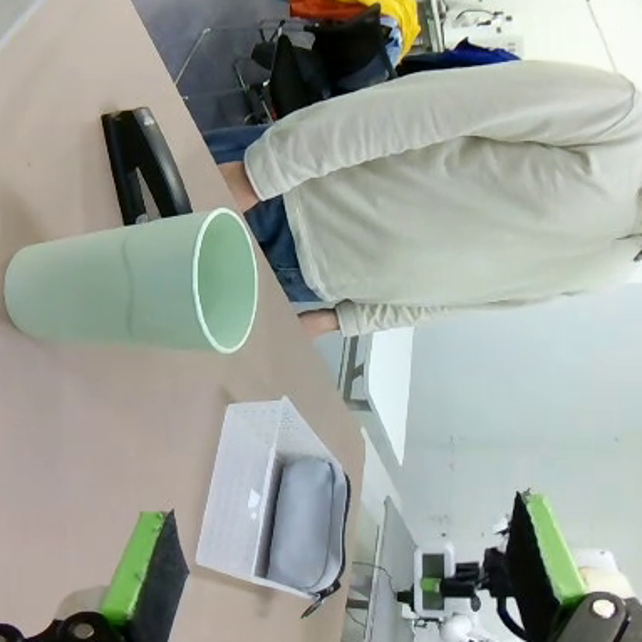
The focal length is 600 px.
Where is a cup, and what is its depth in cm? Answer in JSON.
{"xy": [134, 284], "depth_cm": 33.4}
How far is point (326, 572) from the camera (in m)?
0.790
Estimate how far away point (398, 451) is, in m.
1.873
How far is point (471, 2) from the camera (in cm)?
474.3
